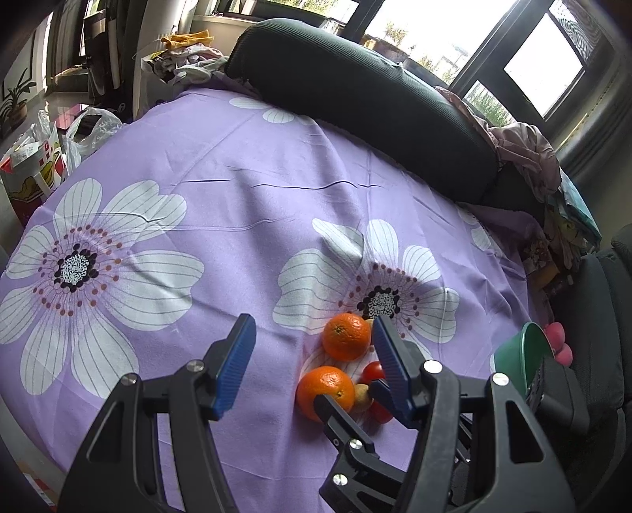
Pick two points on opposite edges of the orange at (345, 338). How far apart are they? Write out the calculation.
Actual size ≈ 4.1 cm
Opposite edges: (341, 361), (351, 313)
Apparent size = √((351 − 341)² + (361 − 313)²) = 49 px
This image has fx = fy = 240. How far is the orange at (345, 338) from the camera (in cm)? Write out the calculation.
Distance = focal length × actual size / apparent size = 240 × 4.1 / 49 = 20.1 cm
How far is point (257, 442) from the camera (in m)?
0.127
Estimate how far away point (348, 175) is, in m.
0.360
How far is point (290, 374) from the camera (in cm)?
15.9
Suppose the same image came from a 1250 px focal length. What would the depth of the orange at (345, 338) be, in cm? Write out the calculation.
Distance = focal length × actual size / apparent size = 1250 × 4.1 / 49 = 104.6 cm
